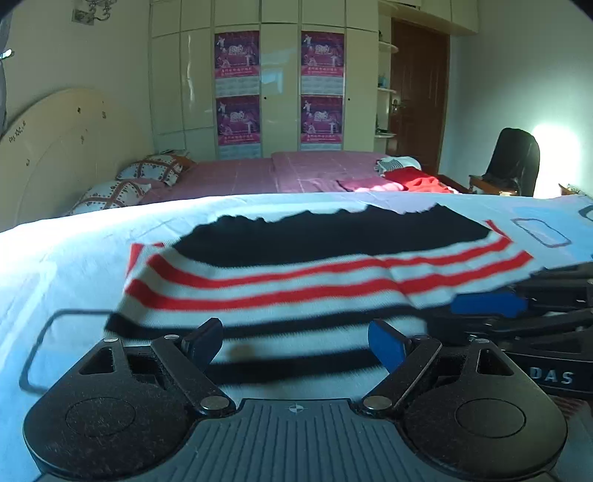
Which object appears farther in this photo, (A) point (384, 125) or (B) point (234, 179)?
(A) point (384, 125)

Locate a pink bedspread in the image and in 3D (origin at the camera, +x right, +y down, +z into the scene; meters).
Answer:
[259,174], at (-0.231, -0.493, 1.579)

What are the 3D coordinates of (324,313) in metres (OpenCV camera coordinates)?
(0.019, 0.040, 0.194)

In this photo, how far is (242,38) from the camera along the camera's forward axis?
1.797 metres

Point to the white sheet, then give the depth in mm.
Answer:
[74, 259], 276 mm

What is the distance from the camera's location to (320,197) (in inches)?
17.79

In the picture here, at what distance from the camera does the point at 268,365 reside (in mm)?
164

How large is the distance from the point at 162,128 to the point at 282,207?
7.808 feet

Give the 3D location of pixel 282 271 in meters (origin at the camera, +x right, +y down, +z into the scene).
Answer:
(-0.013, 0.012, 0.238)

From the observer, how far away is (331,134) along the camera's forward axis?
2436mm

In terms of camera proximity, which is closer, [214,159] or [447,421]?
[447,421]

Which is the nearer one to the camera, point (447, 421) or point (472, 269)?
point (447, 421)

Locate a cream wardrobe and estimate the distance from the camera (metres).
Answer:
(185, 81), 1.921 metres

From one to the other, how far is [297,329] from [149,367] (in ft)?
0.380

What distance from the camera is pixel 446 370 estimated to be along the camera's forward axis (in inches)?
3.15

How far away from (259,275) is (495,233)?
0.301m

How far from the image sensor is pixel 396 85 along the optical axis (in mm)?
2593

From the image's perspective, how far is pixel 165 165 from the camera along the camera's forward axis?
1470 mm

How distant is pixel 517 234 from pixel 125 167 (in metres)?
2.033

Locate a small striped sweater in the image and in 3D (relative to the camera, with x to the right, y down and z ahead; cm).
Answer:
[315, 274], at (1.4, 1.4, 23.0)

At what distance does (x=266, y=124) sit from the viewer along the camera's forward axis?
2290 mm
